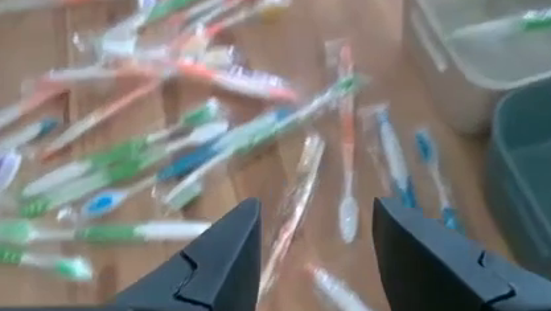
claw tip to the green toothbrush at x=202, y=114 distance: 26.6 centimetres.
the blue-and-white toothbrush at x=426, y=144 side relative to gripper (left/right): Right.
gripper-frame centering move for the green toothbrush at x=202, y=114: 7.9 centimetres to the left; 5.2 centimetres down.
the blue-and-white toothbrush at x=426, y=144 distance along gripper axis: 21.5 centimetres.
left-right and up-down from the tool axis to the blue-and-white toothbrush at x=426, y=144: 10.0 centimetres to the right; 6.6 centimetres down.
